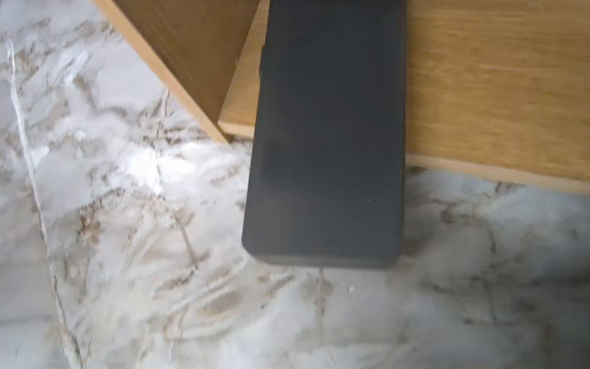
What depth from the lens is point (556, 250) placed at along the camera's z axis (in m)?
0.173

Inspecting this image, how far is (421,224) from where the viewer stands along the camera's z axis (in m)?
0.194

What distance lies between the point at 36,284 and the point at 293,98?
0.212 m

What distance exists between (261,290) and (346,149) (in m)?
0.087

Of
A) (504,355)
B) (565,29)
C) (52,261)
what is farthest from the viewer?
(52,261)

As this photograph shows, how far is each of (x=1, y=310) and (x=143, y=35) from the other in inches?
8.35

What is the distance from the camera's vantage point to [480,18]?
7.99 inches

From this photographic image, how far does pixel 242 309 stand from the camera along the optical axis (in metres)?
0.201

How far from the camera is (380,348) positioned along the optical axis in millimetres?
175

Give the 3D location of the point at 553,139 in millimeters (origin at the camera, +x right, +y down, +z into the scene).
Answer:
(113, -17, 171)

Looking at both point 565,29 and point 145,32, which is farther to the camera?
point 565,29

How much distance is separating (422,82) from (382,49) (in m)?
0.031

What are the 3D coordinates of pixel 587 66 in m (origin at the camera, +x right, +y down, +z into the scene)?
(0.130, -0.048, 0.178)

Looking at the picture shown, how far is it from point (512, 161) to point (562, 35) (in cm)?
6.3

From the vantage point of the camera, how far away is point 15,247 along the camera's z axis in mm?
262

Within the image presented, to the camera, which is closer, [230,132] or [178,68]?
[178,68]

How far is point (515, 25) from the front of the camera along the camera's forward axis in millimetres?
196

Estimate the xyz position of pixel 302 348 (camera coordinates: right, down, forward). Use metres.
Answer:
(0.003, 0.079, 0.185)

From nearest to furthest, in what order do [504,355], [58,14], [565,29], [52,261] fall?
[504,355] → [565,29] → [52,261] → [58,14]

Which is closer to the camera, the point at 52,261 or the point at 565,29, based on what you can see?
the point at 565,29

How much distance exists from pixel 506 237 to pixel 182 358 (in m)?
0.178

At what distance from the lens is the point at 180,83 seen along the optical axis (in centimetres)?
19.2

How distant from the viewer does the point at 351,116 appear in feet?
0.569
